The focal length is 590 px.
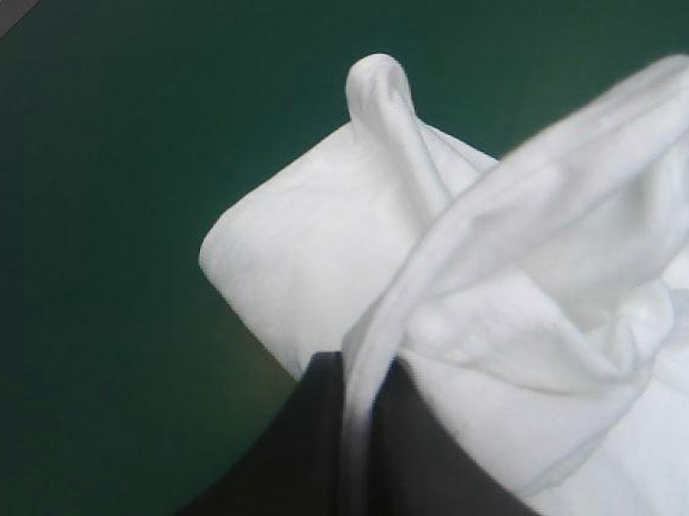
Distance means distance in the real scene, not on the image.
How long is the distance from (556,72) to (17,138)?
35.6cm

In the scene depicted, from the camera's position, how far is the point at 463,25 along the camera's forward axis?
330 mm

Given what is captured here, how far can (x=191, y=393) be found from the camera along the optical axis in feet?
0.996

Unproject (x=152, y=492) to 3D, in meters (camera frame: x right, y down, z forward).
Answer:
(-0.092, 0.113, 0.292)

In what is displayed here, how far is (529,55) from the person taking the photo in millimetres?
308

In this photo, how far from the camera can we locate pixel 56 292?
356 millimetres

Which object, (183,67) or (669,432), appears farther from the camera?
(183,67)

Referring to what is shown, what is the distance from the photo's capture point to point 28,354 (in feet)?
1.137

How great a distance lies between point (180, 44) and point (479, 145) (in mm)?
223

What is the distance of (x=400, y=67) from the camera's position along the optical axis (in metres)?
0.307

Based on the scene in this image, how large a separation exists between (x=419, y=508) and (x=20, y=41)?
503mm

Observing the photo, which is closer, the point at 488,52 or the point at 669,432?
the point at 669,432

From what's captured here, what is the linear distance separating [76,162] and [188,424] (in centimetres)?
19.8

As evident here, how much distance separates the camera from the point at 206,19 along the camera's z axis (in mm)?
404

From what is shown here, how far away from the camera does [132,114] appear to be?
1.274ft

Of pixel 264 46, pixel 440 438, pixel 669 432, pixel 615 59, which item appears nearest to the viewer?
pixel 440 438

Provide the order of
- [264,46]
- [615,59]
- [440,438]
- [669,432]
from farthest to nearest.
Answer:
[264,46] > [615,59] > [669,432] > [440,438]

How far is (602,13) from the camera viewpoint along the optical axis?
0.988 feet

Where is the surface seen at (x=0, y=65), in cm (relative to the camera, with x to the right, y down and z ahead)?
(-26.2, -14.7, 45.2)

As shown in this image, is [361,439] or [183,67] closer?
[361,439]

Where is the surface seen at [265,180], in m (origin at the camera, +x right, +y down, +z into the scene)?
(-0.045, -0.044, 0.335)

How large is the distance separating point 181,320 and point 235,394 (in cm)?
5.2
